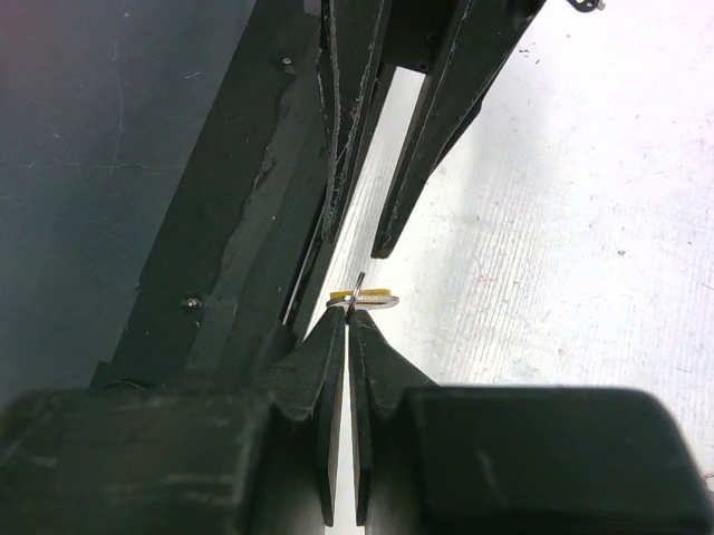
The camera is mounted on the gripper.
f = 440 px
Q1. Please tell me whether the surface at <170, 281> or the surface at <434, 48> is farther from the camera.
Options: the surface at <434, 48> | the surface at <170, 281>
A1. the surface at <170, 281>

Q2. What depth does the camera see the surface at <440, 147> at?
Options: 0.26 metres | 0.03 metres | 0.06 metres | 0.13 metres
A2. 0.13 metres

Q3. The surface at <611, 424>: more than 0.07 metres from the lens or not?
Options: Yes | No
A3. No

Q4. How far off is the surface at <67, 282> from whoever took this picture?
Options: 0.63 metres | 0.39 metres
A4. 0.39 metres

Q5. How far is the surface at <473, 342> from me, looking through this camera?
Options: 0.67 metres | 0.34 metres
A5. 0.34 metres

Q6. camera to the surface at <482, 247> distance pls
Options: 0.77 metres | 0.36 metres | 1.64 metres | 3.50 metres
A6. 0.36 metres

